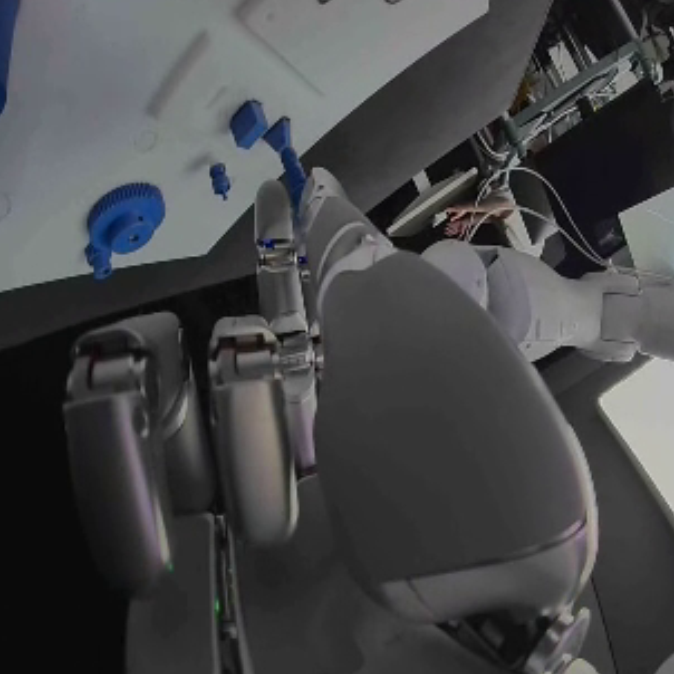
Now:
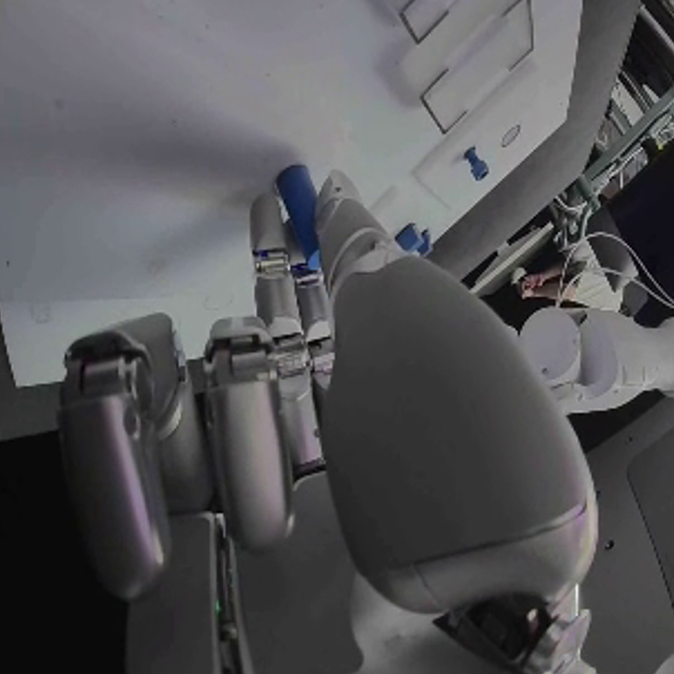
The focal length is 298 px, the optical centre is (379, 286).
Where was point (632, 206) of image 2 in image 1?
[559, 162]
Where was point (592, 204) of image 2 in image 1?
[518, 152]
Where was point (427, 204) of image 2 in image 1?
[283, 79]
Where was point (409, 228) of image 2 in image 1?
[256, 110]
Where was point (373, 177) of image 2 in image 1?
[170, 12]
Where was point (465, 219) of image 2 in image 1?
[356, 124]
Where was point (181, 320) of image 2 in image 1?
out of view
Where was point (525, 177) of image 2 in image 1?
[437, 86]
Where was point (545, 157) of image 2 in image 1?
[463, 65]
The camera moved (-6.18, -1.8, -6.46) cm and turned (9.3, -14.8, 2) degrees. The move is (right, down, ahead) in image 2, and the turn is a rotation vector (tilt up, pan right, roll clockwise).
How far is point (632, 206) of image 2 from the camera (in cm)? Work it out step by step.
In image 1: (559, 162)
Lens distortion: too large to triangulate
Estimated depth ≈ 105.8 cm
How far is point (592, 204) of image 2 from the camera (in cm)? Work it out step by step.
In image 1: (518, 152)
Lens distortion: too large to triangulate
Estimated depth ≈ 90.7 cm
